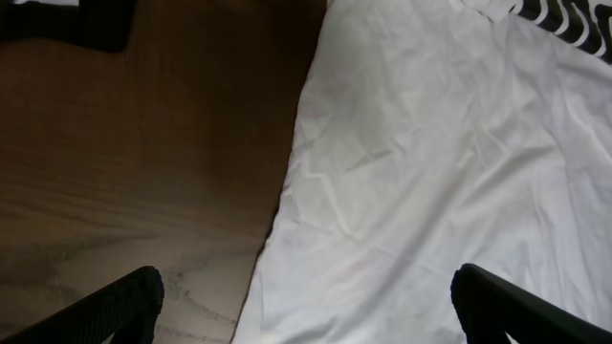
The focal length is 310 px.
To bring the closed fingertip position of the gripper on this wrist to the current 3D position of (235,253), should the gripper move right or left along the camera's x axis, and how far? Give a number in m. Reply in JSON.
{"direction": "left", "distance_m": 0.058}

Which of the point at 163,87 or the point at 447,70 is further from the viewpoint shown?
the point at 447,70

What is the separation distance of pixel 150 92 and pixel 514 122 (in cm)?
35.0

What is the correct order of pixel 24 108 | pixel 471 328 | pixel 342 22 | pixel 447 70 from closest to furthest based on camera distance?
pixel 471 328 < pixel 24 108 < pixel 342 22 < pixel 447 70

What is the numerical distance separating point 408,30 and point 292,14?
0.370ft

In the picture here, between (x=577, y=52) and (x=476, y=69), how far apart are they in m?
0.14

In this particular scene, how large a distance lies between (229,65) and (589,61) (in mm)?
397

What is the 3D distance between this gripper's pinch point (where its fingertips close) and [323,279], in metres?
0.19

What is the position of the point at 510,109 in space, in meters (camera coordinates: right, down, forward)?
(0.212, -0.067, 0.322)

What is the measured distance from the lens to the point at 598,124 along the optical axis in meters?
0.35

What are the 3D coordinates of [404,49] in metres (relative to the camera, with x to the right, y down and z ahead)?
(0.091, -0.117, 0.292)

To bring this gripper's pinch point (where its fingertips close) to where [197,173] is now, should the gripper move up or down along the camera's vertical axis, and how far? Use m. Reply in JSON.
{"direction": "up", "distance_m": 0.033}

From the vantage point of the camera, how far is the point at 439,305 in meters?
0.30

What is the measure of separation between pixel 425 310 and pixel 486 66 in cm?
25.2

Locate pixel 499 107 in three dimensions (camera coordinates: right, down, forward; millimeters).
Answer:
(198, -68, 318)

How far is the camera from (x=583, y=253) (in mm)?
349

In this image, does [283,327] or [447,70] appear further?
[447,70]

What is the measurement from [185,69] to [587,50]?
0.42 m

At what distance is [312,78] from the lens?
27.1cm

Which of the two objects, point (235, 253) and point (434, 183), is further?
point (434, 183)

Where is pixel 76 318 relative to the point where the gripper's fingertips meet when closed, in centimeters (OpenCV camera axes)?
(-4.6, -0.4, -3.3)

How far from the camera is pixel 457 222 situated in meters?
0.31

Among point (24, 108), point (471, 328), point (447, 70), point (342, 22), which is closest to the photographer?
point (471, 328)

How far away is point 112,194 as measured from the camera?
23.3 cm

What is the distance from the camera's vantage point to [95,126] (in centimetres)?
22.9

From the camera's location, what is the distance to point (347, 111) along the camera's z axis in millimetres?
279

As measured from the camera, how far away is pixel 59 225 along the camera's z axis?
0.735 ft
